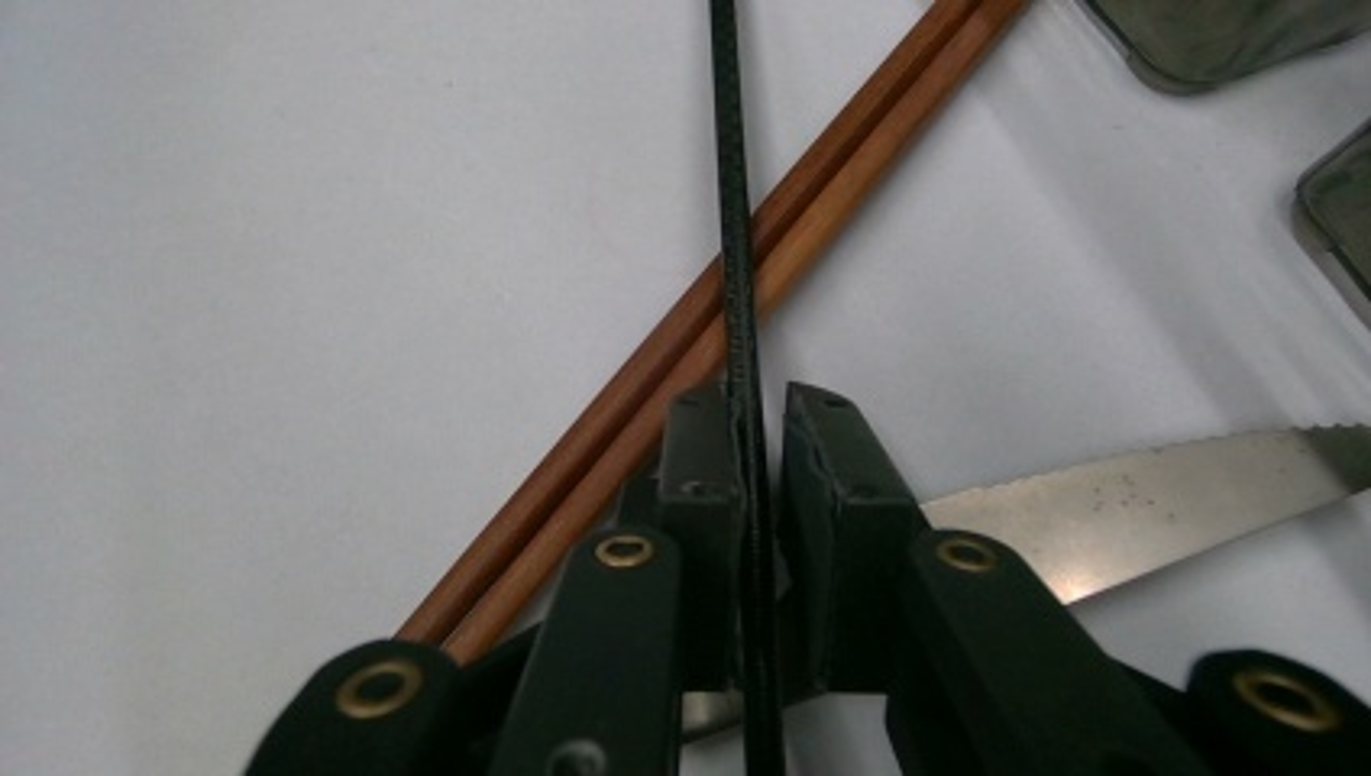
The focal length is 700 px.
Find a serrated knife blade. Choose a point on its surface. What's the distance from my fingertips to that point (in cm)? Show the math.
Where the fingertips would meet: pixel (740, 441), depth: about 11.2 cm
Serrated knife blade: pixel (1101, 522), depth: about 10.3 cm
Ahead = object depth - fingertip depth = 10.3 - 11.2 = -0.9 cm
Right of the fingertips: about 5.3 cm
Down from the fingertips: about 1.1 cm
Total distance = sqrt(ahead^2 + right^2 + down^2) = sqrt((-0.9)^2 + 5.3^2 + 1.1^2) = 5.5 cm
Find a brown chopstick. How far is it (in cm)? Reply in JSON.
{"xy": [813, 234], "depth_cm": 12.1}
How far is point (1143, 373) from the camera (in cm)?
11.5
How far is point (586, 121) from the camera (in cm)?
14.3
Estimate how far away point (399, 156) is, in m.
0.143
